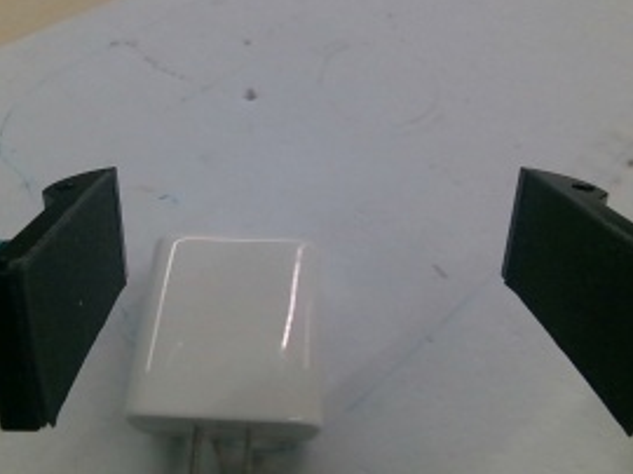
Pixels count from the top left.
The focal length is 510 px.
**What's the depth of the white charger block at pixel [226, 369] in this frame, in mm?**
116 mm.

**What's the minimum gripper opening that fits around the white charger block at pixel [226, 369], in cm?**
4.2 cm.

